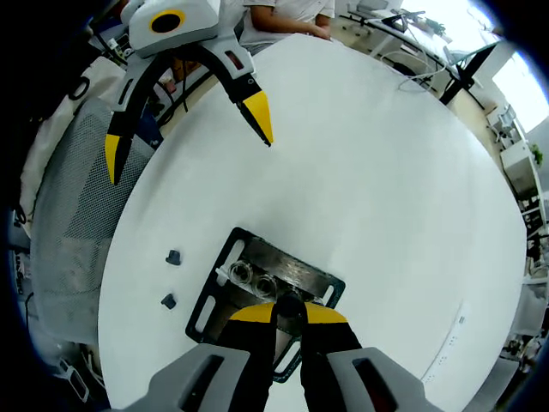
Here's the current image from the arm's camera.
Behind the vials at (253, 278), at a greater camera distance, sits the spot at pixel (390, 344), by 2.8 centimeters.
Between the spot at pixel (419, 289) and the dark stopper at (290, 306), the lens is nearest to the dark stopper at (290, 306).
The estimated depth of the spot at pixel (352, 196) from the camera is 21.0 centimeters.
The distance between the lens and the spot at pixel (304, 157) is 21.9 centimeters.
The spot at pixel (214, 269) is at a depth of 18.6 centimeters.
